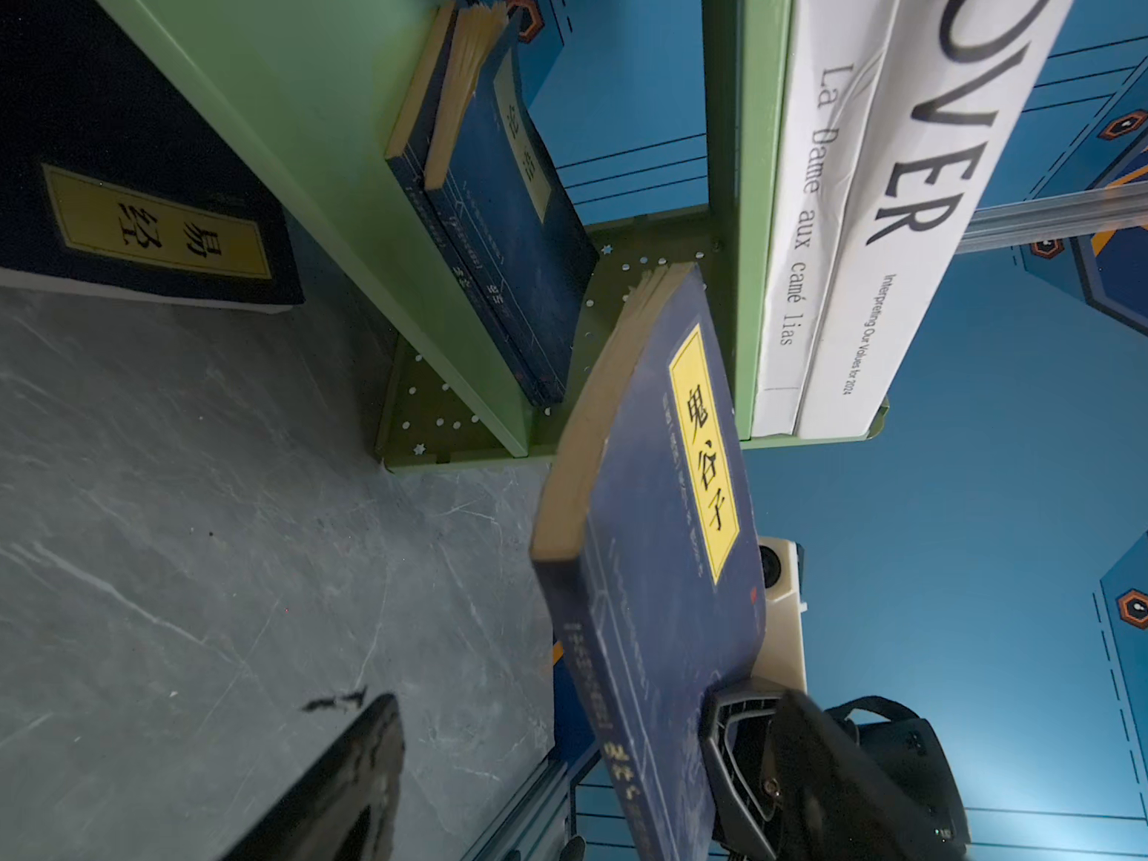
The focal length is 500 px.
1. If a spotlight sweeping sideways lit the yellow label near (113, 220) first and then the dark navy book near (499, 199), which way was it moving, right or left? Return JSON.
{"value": "right"}
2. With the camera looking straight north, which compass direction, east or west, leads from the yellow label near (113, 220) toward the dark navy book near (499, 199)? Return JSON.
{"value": "east"}
